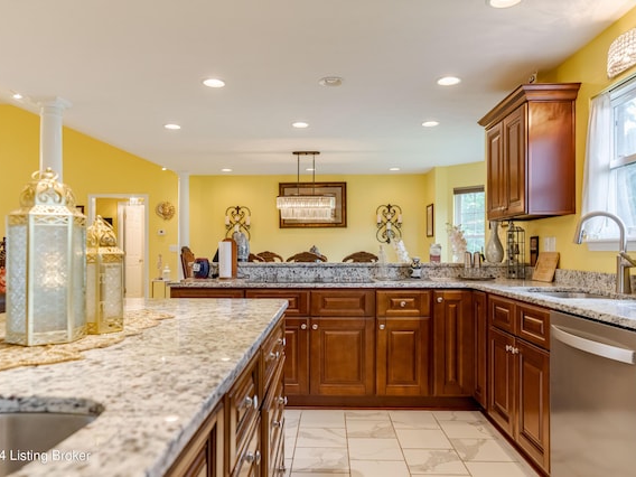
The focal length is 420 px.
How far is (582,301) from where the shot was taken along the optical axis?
1879 mm

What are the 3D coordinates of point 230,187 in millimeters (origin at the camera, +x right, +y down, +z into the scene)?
(-1581, -918, 7589)

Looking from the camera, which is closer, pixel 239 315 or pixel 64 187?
pixel 64 187

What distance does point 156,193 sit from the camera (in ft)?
24.1

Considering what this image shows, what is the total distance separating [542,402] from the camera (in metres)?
2.02

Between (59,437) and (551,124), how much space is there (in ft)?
9.88

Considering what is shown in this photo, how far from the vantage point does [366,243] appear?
749cm

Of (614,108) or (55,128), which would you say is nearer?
(614,108)

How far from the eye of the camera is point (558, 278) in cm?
285

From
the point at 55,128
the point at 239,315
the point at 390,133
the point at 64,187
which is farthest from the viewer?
the point at 390,133

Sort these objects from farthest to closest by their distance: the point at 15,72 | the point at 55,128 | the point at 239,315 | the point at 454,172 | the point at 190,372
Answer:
the point at 454,172 > the point at 55,128 > the point at 15,72 > the point at 239,315 > the point at 190,372

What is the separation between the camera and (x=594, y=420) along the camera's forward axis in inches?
63.2

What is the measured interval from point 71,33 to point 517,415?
11.0 feet

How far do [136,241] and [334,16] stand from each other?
7177 mm

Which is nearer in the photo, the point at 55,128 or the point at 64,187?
the point at 64,187

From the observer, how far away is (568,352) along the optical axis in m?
1.77

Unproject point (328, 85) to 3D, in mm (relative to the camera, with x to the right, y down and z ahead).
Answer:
(84, -1188, 3263)

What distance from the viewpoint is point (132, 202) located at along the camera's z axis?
8284 millimetres

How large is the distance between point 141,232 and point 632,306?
815 centimetres

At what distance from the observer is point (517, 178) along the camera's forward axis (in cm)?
283

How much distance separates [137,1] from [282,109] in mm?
1759

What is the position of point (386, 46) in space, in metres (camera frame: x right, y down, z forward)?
(0.43, -1.20, 2.63)

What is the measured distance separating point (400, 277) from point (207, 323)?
252 cm
